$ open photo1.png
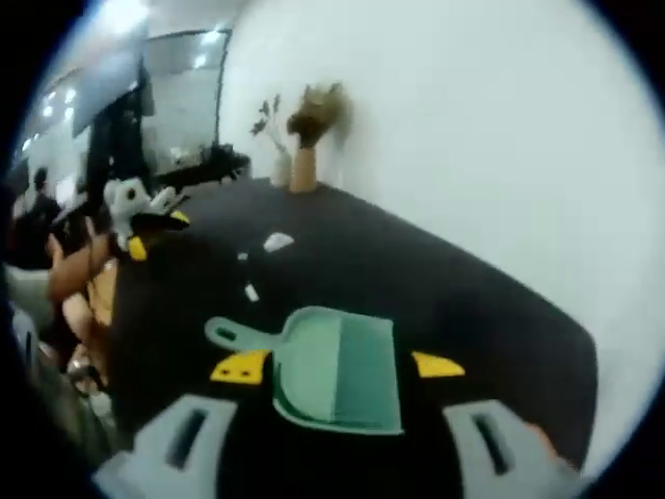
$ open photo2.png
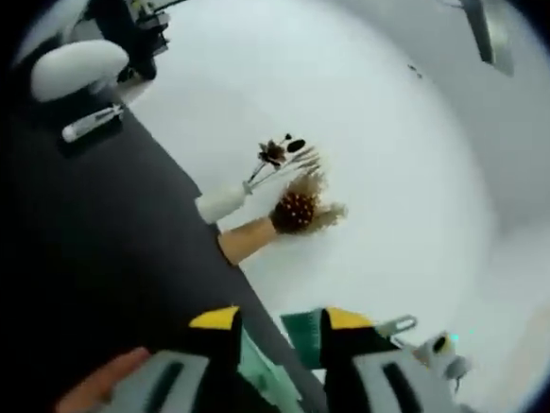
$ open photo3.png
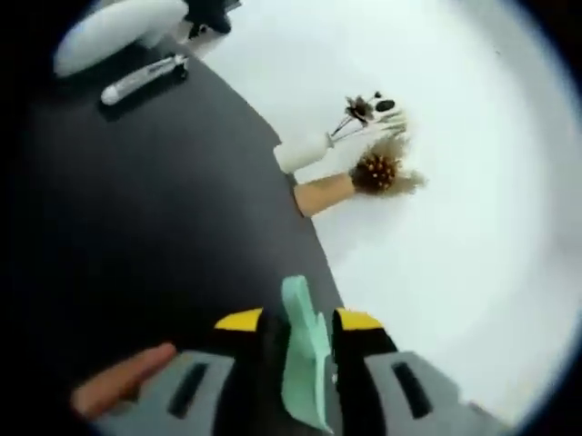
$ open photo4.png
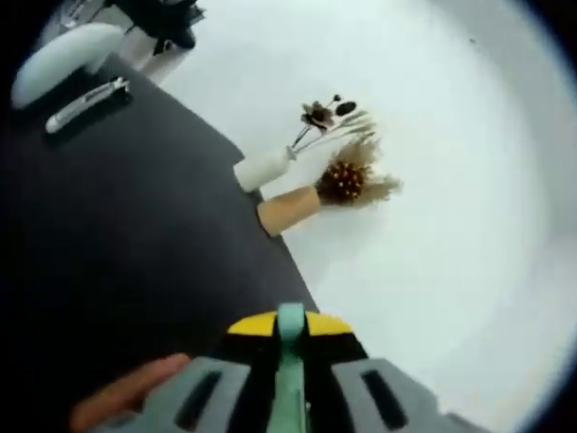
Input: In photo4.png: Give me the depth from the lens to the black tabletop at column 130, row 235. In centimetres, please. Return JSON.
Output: {"answer_cm": 10.5}
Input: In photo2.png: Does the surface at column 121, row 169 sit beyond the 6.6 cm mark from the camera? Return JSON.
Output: {"answer": true}
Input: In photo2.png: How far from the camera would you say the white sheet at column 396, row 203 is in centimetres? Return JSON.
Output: {"answer_cm": 67.6}
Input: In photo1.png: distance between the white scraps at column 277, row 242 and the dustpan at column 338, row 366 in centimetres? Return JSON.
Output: {"answer_cm": 26.0}
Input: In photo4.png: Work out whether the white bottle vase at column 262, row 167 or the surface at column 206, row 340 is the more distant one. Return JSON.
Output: {"answer": "white bottle vase at column 262, row 167"}
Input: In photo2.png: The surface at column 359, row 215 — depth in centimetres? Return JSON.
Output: {"answer_cm": 65.0}
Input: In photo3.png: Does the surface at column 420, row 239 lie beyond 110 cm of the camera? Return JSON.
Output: {"answer": false}
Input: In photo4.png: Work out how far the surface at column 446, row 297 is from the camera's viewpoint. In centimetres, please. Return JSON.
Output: {"answer_cm": 52.0}
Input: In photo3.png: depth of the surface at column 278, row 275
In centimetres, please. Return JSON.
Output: {"answer_cm": 20.2}
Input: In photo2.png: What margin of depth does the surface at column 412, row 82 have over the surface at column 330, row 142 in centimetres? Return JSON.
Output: {"answer_cm": 17.7}
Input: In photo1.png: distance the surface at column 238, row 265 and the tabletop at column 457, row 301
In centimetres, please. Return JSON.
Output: {"answer_cm": 35.2}
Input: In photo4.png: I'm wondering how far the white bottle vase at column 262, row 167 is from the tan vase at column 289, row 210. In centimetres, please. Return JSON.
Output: {"answer_cm": 11.0}
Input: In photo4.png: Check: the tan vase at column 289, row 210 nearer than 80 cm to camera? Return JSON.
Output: {"answer": true}
